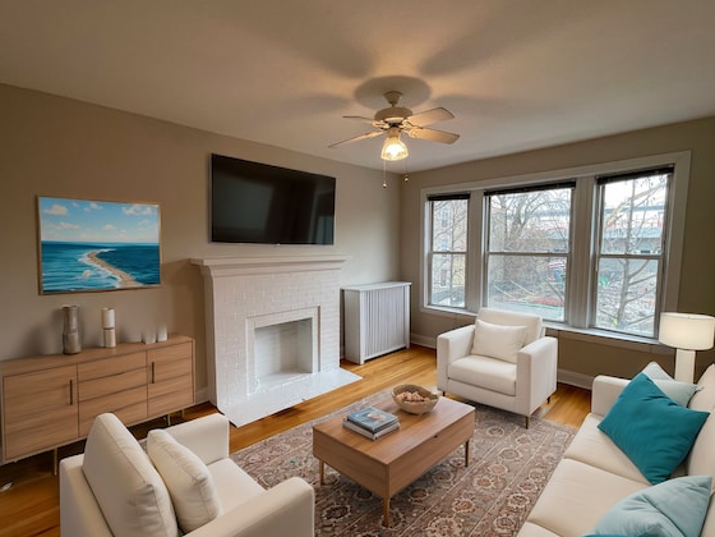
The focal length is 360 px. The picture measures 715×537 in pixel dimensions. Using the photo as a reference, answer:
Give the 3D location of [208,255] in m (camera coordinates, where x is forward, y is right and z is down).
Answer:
(3.40, -1.41, -0.12)

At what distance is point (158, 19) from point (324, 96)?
1.11 meters

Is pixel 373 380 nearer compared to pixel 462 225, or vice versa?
pixel 373 380

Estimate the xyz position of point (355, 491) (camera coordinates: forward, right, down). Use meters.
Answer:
(2.20, -0.01, 1.36)

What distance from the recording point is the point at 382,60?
2049mm

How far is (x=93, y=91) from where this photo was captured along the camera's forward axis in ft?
8.03

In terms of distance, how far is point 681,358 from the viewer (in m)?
2.59

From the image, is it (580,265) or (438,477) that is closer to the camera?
(438,477)

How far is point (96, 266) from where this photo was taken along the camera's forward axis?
107 inches

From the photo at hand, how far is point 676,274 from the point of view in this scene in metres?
3.25

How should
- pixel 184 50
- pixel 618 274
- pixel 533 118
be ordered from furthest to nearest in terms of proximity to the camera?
pixel 618 274 > pixel 533 118 > pixel 184 50

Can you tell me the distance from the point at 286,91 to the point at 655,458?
287cm

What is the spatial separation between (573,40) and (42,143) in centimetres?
335

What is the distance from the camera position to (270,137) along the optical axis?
3.52 m

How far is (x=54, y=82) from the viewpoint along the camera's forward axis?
7.57 feet

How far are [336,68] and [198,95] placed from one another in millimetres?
1058

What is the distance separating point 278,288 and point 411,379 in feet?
5.77

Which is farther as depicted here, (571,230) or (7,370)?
(571,230)

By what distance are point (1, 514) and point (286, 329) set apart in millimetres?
2502

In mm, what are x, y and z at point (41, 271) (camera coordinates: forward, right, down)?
(2499, -2223, 24)

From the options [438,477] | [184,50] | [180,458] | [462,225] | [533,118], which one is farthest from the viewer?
[462,225]

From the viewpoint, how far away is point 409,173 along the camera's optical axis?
17.4ft

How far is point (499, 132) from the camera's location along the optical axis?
3.39m
